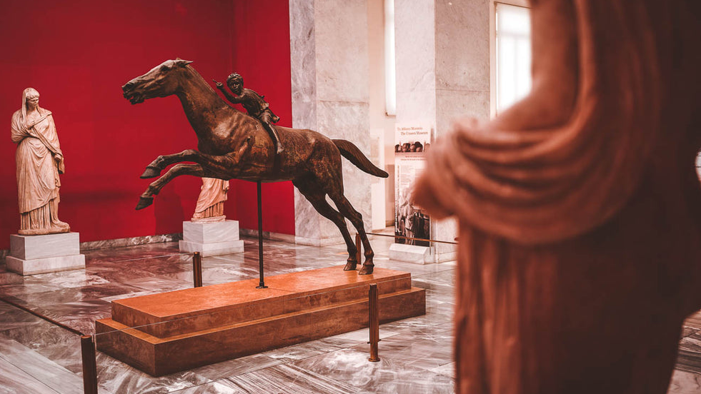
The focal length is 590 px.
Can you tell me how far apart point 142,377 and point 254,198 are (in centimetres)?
1001

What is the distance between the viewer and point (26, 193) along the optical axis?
9682 mm

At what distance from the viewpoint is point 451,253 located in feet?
31.3

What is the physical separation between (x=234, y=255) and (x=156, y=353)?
6578 millimetres

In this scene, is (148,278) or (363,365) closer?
(363,365)

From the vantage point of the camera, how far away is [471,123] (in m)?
1.31

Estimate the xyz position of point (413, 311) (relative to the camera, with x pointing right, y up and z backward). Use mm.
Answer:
(661, -1207, -6210)

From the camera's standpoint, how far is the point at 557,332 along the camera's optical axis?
1244 millimetres

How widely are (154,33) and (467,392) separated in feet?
43.8

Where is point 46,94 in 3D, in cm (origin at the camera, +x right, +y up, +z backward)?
(-601, 202, -1160)

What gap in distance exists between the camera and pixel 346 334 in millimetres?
5538

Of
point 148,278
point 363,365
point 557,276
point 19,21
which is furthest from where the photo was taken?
point 19,21

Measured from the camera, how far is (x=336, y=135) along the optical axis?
475 inches

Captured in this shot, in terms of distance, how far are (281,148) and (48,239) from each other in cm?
608

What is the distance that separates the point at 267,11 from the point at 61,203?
6.09m

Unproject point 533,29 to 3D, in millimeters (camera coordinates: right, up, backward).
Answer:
(395, 362, -1276)

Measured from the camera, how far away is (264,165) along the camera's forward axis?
18.0ft

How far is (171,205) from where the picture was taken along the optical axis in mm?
13572

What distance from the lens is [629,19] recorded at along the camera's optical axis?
119 centimetres

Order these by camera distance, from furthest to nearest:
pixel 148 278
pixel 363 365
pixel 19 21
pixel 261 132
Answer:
pixel 19 21, pixel 148 278, pixel 261 132, pixel 363 365

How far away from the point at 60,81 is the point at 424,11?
294 inches

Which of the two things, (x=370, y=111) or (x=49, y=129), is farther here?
(x=370, y=111)
